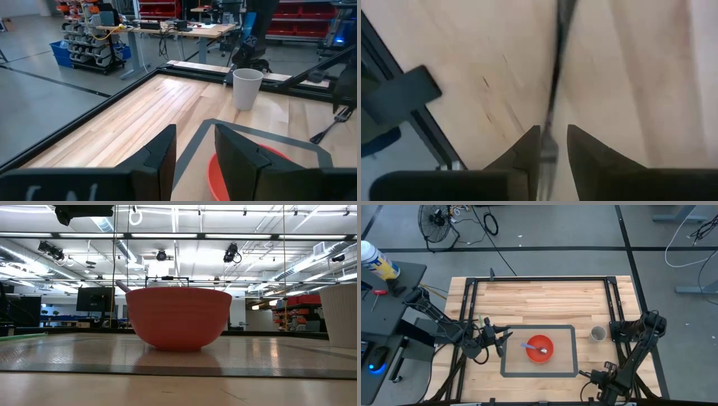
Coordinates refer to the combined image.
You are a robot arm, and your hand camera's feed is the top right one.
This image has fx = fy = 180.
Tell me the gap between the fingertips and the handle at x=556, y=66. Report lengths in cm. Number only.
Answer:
4.5
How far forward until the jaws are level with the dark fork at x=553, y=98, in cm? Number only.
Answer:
3.0
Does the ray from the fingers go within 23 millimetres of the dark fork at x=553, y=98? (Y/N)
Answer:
Y.
